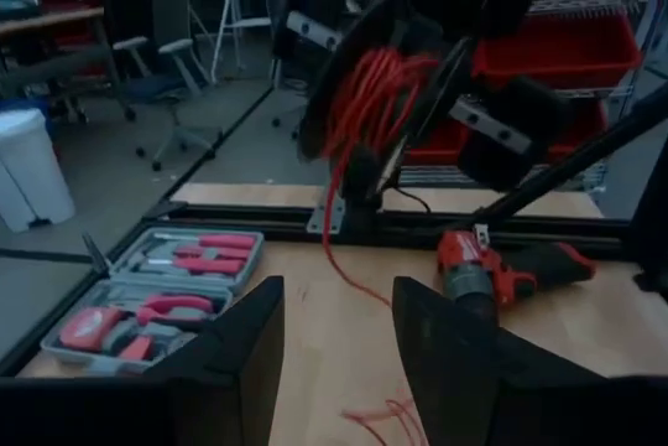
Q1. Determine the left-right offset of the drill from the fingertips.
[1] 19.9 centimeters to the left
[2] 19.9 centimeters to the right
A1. 2

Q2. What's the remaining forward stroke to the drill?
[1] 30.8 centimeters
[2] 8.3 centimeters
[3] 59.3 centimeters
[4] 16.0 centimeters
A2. 1

